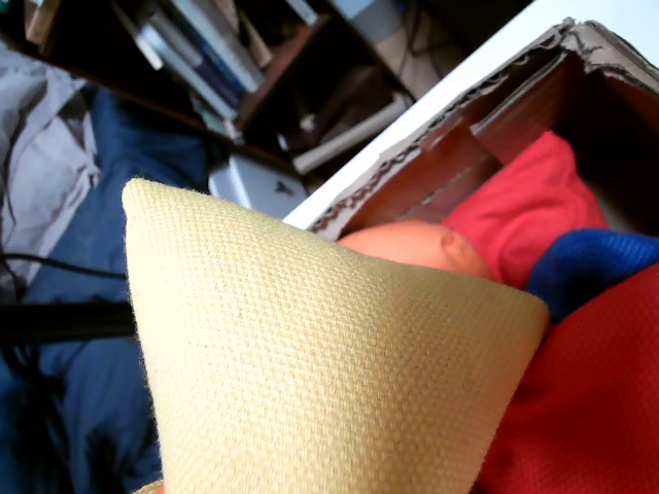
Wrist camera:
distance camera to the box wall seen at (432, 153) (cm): 11
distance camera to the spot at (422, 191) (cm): 13
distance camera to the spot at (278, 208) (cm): 72
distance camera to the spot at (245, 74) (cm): 54
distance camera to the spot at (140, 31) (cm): 47
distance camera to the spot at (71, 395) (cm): 47
